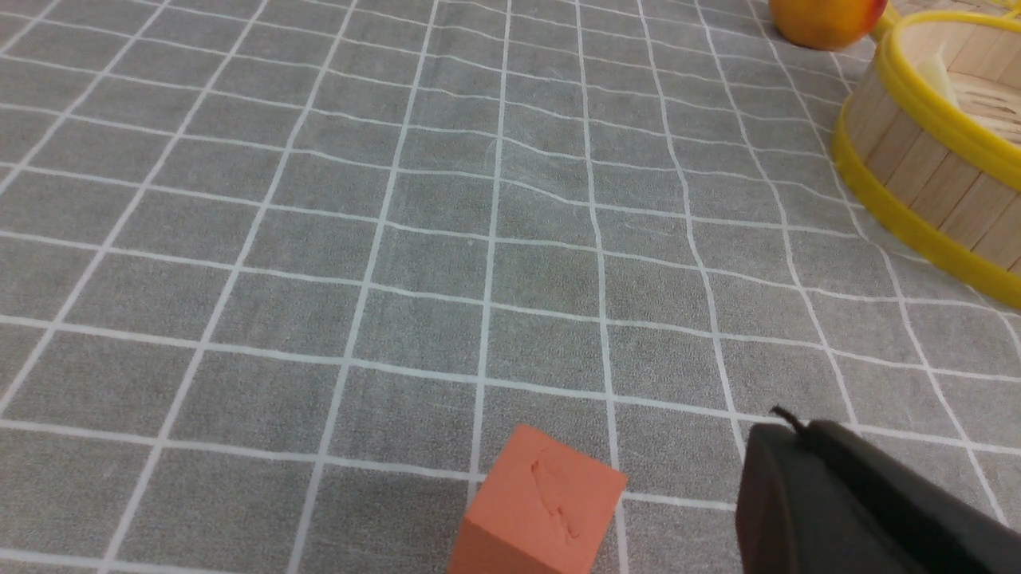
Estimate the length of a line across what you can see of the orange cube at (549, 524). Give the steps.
Actual span ~ 3.4 cm
Edges: (475, 494), (599, 545)
Apparent span = sqrt((599 - 475)**2 + (545 - 494)**2) = 134 px
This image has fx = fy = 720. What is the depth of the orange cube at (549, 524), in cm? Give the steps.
Depth = focal length * actual span / apparent span = 720 * 3.4 / 134 = 18.3 cm
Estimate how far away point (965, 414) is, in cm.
29.6
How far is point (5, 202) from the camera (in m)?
0.271
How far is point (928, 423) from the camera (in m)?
0.287
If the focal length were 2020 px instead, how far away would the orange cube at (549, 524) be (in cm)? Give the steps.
Depth = focal length * actual span / apparent span = 2020 * 3.4 / 134 = 51.3 cm
